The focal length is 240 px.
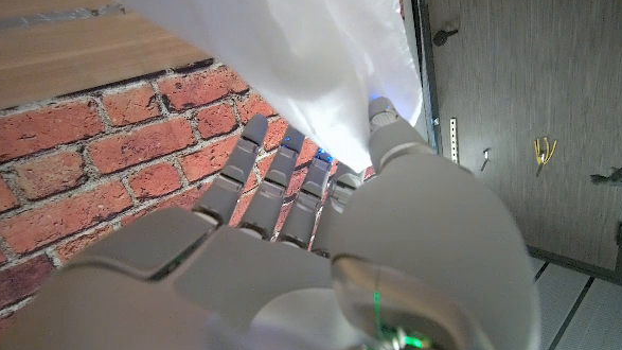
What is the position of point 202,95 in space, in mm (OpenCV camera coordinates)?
(-233, -157, 515)

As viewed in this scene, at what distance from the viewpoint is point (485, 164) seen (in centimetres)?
172.3

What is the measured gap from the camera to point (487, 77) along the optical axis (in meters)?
1.508

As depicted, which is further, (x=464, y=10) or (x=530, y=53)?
(x=464, y=10)

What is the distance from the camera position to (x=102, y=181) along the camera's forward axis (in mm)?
442

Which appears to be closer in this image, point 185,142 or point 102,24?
point 102,24

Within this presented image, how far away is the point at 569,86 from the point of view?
4.080 ft

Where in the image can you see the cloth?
(296, 51)

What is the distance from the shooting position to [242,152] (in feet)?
0.484

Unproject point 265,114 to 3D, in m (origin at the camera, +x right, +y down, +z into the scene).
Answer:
(-0.113, -0.139, 0.590)

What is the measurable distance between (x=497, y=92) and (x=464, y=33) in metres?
0.398

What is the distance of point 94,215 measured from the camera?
1.446 ft

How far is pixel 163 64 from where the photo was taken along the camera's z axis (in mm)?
436

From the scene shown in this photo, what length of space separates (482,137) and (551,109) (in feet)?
1.217

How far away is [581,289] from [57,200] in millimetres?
2421

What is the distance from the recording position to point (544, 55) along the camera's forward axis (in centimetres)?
127.3

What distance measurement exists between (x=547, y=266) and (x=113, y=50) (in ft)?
7.788

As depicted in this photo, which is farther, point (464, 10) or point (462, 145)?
point (462, 145)
